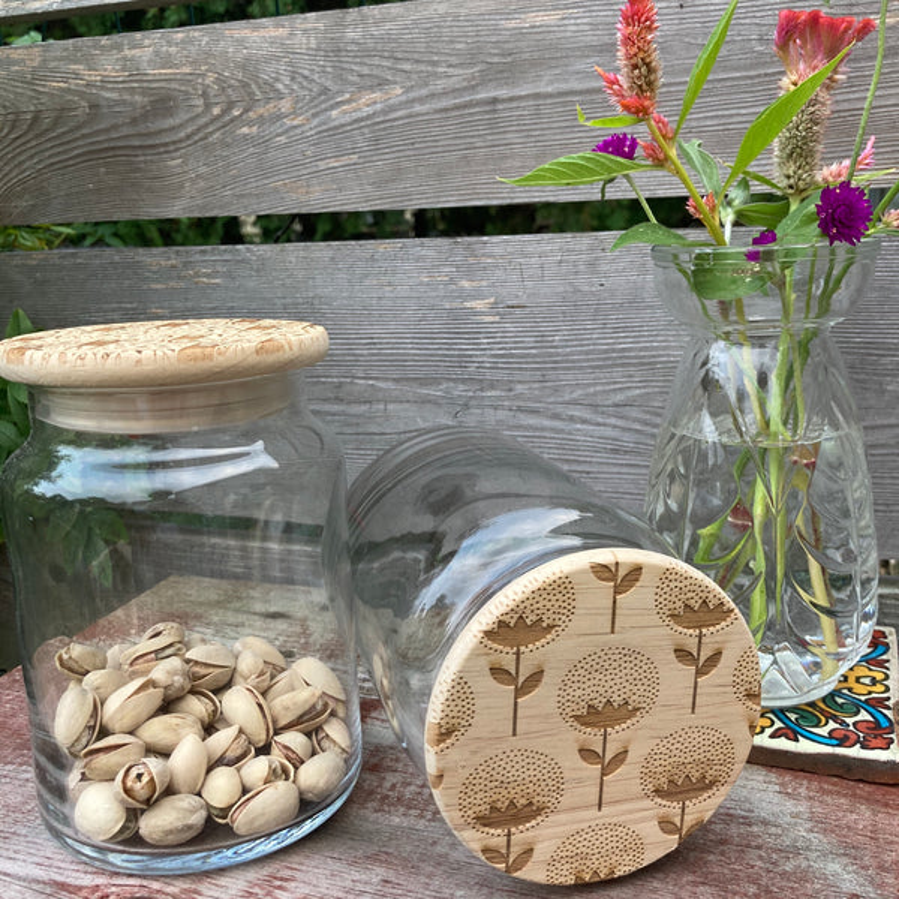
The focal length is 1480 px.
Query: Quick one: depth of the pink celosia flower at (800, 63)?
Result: 48.6 cm.
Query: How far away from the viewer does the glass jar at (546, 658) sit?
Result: 43.1 cm.
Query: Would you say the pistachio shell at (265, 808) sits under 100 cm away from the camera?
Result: Yes.
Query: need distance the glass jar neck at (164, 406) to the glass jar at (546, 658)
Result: 13.9 cm.
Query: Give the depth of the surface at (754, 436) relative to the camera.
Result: 51.2 cm.
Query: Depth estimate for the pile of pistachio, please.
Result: 46.4 cm.
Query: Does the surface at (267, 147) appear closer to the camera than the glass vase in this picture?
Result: No.
